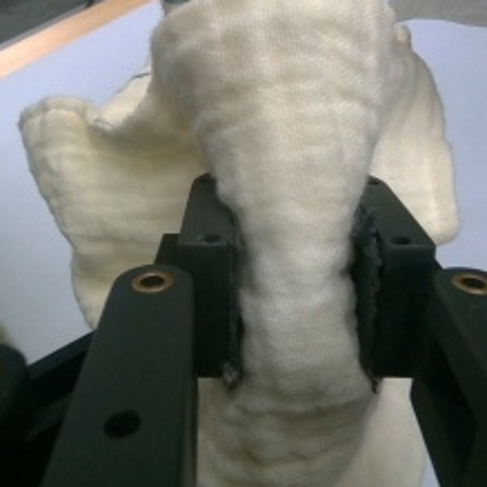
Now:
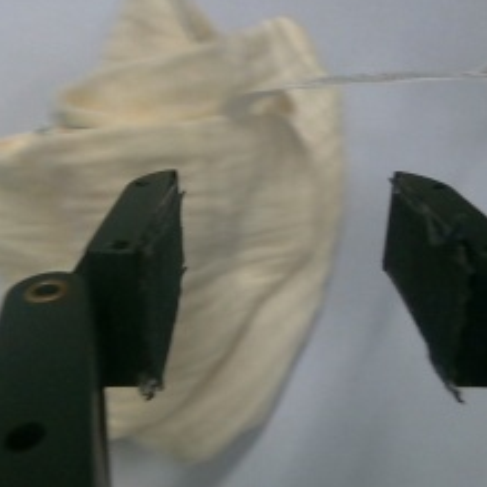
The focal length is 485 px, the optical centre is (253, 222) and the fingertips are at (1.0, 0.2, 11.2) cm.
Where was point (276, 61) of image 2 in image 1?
[413, 161]
